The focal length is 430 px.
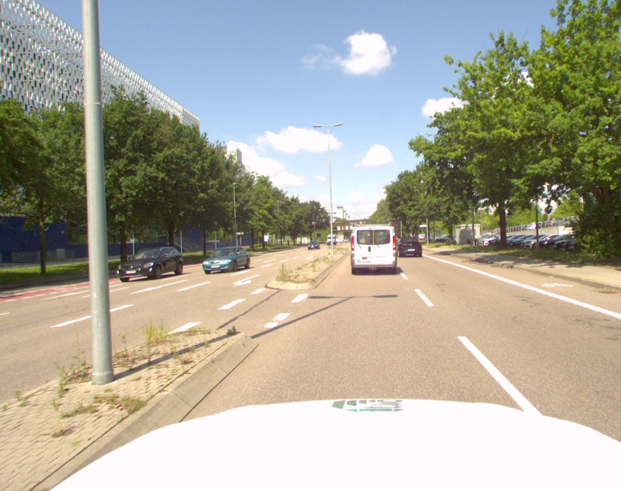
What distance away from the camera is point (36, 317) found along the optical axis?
11.6 metres

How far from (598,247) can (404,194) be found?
5066 cm

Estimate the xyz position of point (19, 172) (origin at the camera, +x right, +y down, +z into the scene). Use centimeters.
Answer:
(-1711, -432, 2808)

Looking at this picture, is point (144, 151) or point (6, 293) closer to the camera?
point (6, 293)

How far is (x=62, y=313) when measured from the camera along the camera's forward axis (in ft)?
38.9

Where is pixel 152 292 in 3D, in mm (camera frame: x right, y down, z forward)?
(-5238, 1587, 15534)

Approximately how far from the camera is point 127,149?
41.7m

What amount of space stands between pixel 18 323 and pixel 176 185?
38.5 m

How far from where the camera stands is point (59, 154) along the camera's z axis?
31.1 m

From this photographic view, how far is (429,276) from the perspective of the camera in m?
15.9

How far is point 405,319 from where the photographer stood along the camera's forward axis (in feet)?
25.5

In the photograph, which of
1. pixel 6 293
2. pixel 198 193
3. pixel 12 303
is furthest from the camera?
pixel 198 193

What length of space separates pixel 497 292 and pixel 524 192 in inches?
369

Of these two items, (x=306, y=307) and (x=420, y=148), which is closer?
(x=306, y=307)

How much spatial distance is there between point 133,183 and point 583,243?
34041 millimetres

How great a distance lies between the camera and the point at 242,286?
594 inches

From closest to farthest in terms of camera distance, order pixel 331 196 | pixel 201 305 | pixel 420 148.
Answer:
pixel 201 305
pixel 420 148
pixel 331 196

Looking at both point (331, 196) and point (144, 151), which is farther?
point (144, 151)

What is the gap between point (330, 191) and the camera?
111 feet

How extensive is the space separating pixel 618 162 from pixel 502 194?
630 cm

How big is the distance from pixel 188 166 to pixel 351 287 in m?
34.7

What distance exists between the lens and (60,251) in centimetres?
5289

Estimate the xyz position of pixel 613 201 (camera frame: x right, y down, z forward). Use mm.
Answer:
(14797, -2123, 19323)
